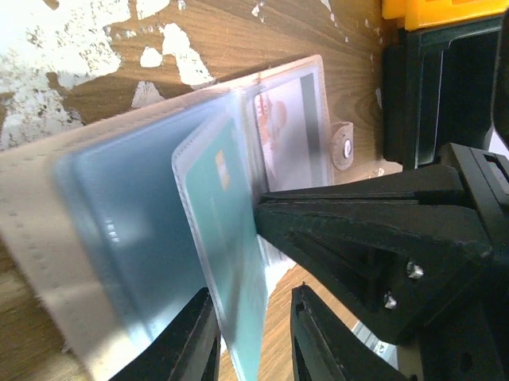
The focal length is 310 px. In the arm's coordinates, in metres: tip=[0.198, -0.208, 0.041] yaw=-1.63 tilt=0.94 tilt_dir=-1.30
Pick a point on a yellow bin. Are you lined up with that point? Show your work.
Yellow bin: at (419, 13)
Going straight down, the gripper lands at: (232, 296)
Offset right in the image ≈ 0.181 m
Offset up in the image ≈ 0.132 m
Image right, in the arm's axes = (cos(yaw), sin(yaw)) = (cos(-1.63), sin(-1.63)) = (-0.059, -0.998)
Image up, in the arm's axes = (-sin(yaw), cos(yaw)) = (0.998, -0.059)
Move = offset right × image right + offset up × image up = 0.181 × (-0.059, -0.998) + 0.132 × (0.998, -0.059) = (0.121, -0.188) m
Goal = tip + move = (0.198, -0.208) + (0.121, -0.188) = (0.319, -0.396) m
Length of the move = √(0.121² + (-0.188)²) = 0.224 m
Lined up (within 0.02 m)? 0.224 ≥ 0.02, so no
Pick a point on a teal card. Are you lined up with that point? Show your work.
Teal card: at (209, 170)
Going straight down, the gripper lands at: (232, 296)
Offset right in the image ≈ -0.003 m
Offset up in the image ≈ 0.041 m
Image right, in the arm's axes = (cos(yaw), sin(yaw)) = (cos(-1.63), sin(-1.63)) = (-0.059, -0.998)
Image up, in the arm's axes = (-sin(yaw), cos(yaw)) = (0.998, -0.059)
Move = offset right × image right + offset up × image up = -0.003 × (-0.059, -0.998) + 0.041 × (0.998, -0.059) = (0.041, 0.001) m
Goal = tip + move = (0.198, -0.208) + (0.041, 0.001) = (0.239, -0.207) m
Length of the move = √(0.041² + 0.001²) = 0.041 m
Lined up (within 0.02 m)? 0.041 ≥ 0.02, so no
